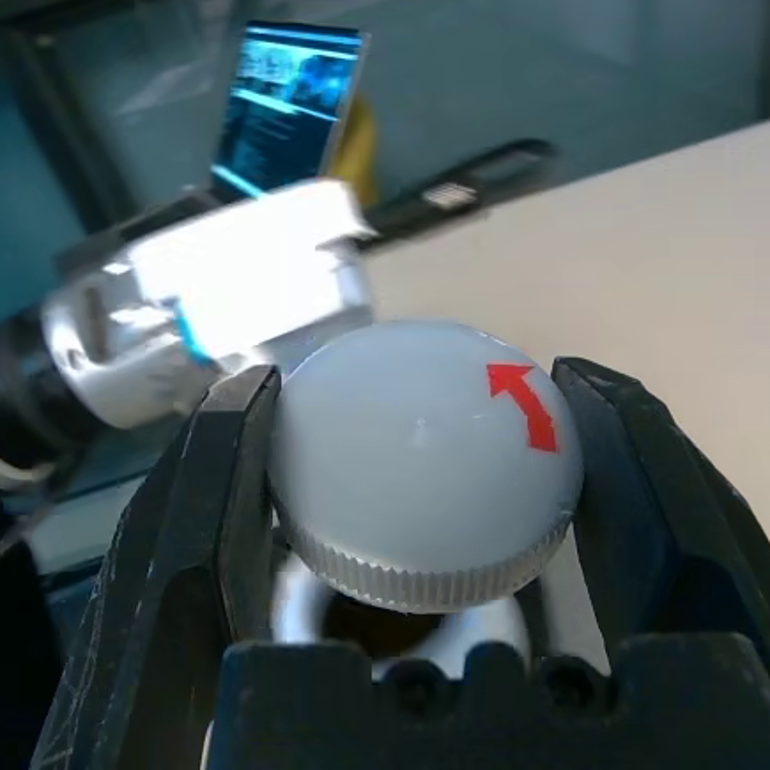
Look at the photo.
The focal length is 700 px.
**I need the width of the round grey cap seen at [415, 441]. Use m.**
About 0.048 m.

